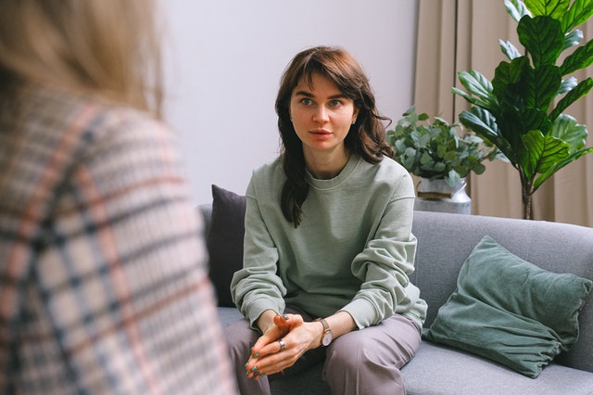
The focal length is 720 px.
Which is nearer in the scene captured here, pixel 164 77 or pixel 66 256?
pixel 66 256

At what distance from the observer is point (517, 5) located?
2.58 m

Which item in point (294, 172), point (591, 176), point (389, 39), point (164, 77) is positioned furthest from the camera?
point (389, 39)

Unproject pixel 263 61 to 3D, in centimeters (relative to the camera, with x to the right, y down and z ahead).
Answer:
(-16, -65, 342)

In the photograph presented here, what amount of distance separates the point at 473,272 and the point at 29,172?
1.85 m

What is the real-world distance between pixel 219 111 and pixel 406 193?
1.46m

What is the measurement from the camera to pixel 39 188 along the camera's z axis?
1.27ft

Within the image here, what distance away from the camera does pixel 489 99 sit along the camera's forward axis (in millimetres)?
2561

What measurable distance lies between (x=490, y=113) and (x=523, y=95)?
155 millimetres

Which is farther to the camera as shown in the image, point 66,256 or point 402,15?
point 402,15

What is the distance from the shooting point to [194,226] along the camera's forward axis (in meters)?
0.44

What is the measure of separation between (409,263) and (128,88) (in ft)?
5.10

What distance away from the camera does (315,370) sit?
1.94m

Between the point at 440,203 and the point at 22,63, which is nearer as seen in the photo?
the point at 22,63

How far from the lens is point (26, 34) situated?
1.39 ft

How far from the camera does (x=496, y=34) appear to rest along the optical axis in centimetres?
372

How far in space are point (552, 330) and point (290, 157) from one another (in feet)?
2.84

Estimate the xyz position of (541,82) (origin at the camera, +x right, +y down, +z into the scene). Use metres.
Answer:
(0.83, -0.39, 2.44)

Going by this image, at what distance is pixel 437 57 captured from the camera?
4.09 m

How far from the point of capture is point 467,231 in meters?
2.25

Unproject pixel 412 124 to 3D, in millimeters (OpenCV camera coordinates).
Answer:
(437, -273, 2691)

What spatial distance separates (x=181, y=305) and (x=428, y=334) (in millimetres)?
1813

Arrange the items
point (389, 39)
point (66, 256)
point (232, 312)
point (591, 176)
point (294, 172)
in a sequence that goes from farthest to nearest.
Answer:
point (389, 39) > point (591, 176) > point (232, 312) > point (294, 172) > point (66, 256)
